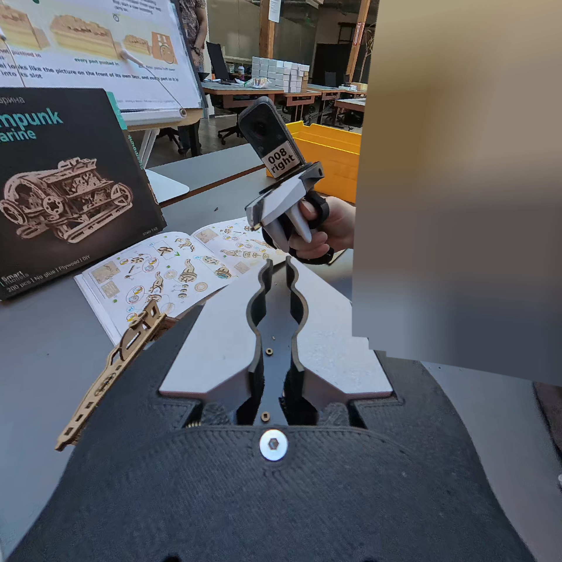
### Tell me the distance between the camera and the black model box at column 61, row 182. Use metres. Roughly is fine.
approx. 0.25 meters

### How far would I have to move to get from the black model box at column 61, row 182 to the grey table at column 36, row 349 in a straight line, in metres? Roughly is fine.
approx. 0.17 meters

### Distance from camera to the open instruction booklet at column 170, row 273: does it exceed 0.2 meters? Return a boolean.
true

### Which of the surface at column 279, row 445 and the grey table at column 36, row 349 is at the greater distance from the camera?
the grey table at column 36, row 349

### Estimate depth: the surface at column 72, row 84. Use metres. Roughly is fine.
approx. 0.28 meters

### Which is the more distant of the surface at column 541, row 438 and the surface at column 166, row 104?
the surface at column 166, row 104

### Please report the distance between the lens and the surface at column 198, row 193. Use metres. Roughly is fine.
approx. 0.49 meters

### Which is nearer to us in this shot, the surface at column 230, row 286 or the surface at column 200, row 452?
the surface at column 200, row 452

